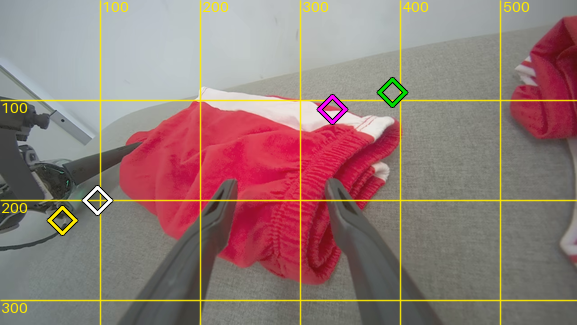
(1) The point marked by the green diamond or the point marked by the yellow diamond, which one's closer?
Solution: The point marked by the green diamond
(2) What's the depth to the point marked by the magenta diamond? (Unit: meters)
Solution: Roughly 0.189 m
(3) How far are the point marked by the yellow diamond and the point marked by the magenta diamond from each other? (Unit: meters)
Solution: Roughly 0.350 m
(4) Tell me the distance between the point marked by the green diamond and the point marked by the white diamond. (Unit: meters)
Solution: Roughly 0.343 m
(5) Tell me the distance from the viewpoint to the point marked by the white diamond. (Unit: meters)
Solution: Roughly 0.257 m
